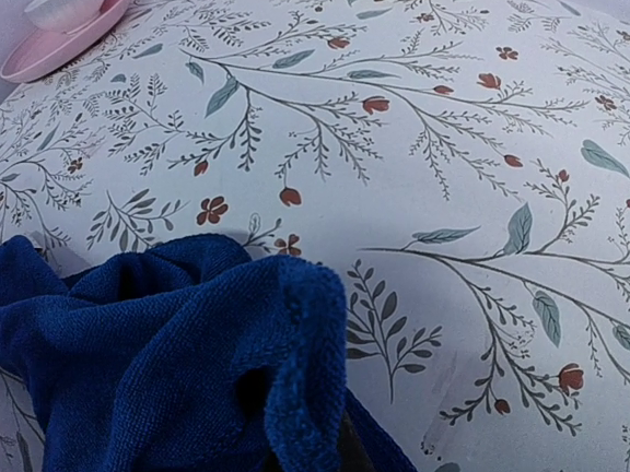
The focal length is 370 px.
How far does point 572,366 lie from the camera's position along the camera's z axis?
11.3 cm

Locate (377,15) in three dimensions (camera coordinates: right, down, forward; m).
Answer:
(0.049, -0.169, 0.249)

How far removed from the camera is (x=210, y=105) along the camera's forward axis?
22.1 cm

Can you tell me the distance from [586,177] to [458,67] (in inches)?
4.08

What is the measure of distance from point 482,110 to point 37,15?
488mm

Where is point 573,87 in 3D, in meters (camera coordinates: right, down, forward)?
(0.164, -0.092, 0.184)

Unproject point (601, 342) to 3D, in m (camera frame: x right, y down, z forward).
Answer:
(0.114, 0.043, 0.114)

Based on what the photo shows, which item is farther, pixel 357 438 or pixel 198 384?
pixel 198 384

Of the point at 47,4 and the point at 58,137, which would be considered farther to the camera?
the point at 47,4

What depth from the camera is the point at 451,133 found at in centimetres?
17.7

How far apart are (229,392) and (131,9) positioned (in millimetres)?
467

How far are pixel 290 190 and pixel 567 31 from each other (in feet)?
0.84

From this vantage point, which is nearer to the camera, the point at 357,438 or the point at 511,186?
the point at 357,438

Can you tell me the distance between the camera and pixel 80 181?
209mm

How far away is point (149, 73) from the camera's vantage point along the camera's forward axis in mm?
260

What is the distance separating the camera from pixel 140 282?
0.14m

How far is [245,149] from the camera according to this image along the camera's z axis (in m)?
0.19

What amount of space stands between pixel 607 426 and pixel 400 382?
0.09 metres

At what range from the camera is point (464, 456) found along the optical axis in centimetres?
10.6

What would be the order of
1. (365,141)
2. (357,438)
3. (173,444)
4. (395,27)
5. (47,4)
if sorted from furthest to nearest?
(47,4), (395,27), (365,141), (173,444), (357,438)

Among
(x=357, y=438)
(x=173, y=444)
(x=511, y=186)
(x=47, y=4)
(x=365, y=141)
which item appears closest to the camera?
(x=357, y=438)

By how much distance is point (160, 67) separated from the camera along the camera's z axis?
0.26m

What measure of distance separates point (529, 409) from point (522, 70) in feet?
0.65
